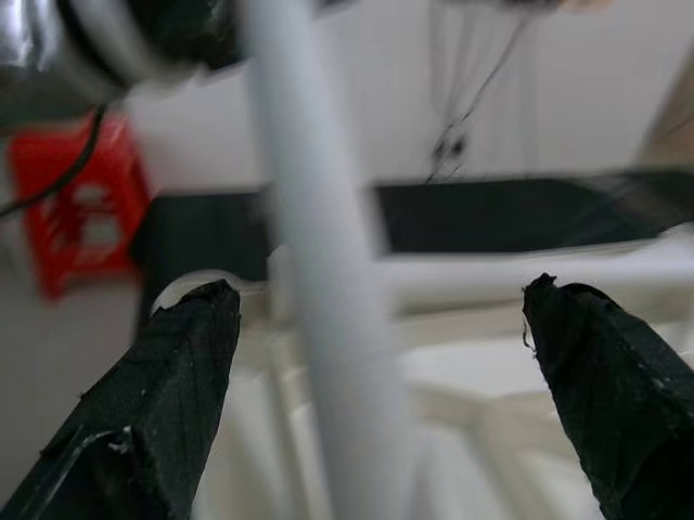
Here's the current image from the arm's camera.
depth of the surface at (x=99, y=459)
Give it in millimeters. 58
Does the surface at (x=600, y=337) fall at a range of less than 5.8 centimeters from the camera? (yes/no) No.
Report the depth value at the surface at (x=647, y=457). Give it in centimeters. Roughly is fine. 6
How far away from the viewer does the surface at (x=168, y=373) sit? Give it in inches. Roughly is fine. 3
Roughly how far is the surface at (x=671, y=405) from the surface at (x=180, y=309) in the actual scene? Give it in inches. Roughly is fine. 3
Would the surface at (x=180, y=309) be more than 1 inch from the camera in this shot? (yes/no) Yes.
